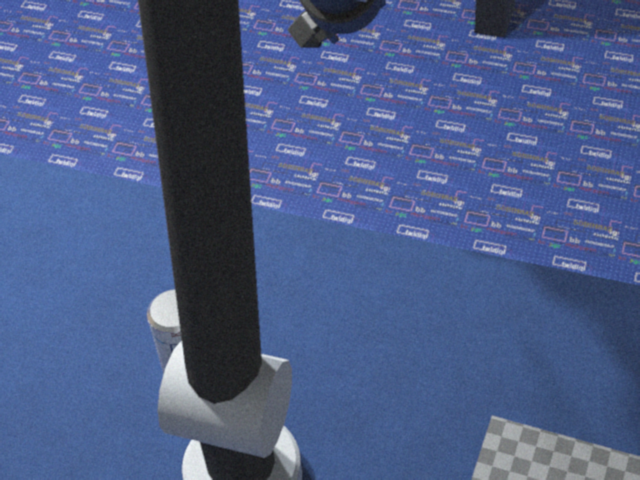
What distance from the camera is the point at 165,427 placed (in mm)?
1033

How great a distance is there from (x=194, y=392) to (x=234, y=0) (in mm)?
378

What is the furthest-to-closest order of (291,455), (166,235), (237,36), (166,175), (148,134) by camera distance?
(148,134) → (166,235) → (291,455) → (166,175) → (237,36)

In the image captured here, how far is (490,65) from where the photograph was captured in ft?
8.54

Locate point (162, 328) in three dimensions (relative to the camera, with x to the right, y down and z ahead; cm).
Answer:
(-15.3, 8.6, 112.7)

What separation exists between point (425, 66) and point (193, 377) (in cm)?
172.8

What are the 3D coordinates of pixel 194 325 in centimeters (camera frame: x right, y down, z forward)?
(-10.3, 7.0, 95.0)

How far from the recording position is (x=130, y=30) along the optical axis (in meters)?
2.76

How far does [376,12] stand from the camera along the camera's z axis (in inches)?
44.04

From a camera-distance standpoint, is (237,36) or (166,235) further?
(166,235)

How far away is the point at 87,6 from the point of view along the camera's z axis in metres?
2.83

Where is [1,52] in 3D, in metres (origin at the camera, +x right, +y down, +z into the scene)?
(-0.749, -0.441, 2.734)

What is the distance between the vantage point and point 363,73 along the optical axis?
2610mm

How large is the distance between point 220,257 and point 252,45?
73.23 inches

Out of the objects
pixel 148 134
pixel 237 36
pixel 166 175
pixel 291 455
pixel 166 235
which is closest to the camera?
pixel 237 36

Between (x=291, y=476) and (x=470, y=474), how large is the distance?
179 millimetres

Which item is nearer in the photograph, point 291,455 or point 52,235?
point 291,455

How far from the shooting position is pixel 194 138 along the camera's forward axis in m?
0.82

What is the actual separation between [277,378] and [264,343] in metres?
0.25

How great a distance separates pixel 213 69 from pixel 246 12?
2.04m

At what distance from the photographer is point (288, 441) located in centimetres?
114.9

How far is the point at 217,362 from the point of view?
972 mm

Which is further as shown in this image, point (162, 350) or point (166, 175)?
point (162, 350)
